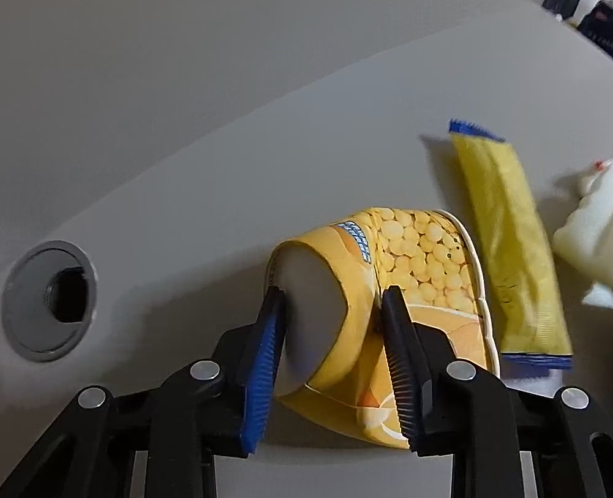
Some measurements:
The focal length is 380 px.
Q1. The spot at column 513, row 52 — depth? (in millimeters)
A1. 296 mm or so.

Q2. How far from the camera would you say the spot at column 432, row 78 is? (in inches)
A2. Its depth is about 10.3 in.

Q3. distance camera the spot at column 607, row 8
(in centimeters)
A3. Close to 39.6 cm.

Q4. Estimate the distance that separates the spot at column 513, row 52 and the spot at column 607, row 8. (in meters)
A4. approx 0.398 m

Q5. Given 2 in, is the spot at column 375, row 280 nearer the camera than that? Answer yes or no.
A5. No.

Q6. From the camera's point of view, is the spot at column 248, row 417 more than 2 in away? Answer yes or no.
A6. Yes.

